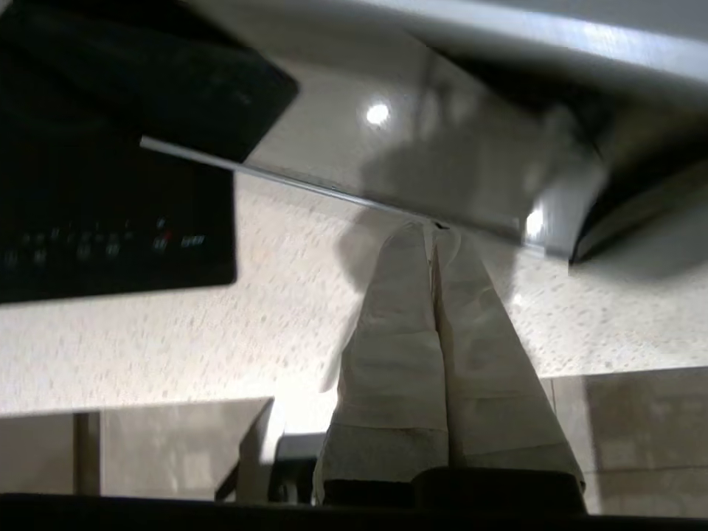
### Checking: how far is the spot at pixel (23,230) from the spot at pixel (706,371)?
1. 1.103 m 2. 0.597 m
2

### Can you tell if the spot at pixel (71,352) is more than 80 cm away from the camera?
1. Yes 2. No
2

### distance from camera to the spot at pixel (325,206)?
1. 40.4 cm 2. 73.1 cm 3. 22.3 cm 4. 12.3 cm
1

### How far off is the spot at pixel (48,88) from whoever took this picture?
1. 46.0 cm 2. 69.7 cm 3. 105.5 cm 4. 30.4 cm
1

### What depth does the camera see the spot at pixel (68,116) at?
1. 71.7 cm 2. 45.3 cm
2

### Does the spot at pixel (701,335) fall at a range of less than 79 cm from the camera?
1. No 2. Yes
2

